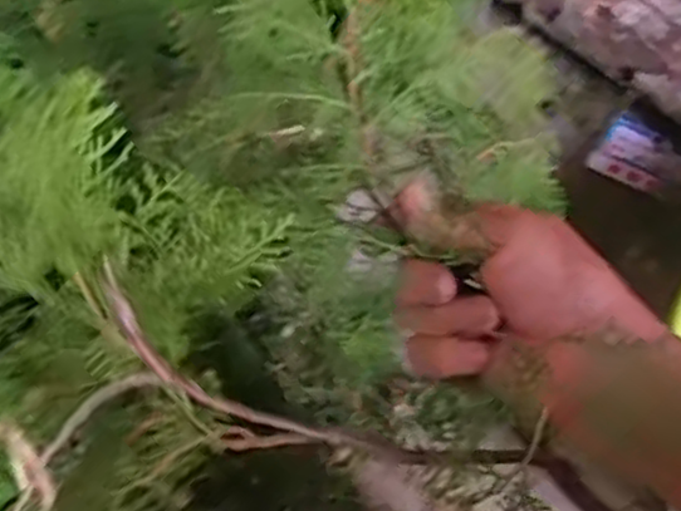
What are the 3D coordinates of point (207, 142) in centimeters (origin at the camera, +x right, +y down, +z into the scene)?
(-5.9, -4.7, 39.1)

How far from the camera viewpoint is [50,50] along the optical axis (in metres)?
0.688

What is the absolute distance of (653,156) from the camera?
108.8 centimetres

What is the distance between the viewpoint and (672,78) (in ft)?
3.306

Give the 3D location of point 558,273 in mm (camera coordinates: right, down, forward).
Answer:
(85, 9, 354)

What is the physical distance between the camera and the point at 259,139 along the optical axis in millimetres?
391

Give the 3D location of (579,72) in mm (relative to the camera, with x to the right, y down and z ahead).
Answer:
(280, -208, 1112)

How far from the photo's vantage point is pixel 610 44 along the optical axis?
1058 millimetres

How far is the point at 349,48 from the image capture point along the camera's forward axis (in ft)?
1.332

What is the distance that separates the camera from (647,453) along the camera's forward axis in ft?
1.105

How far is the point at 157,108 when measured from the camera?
2.096 ft

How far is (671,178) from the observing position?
1065mm
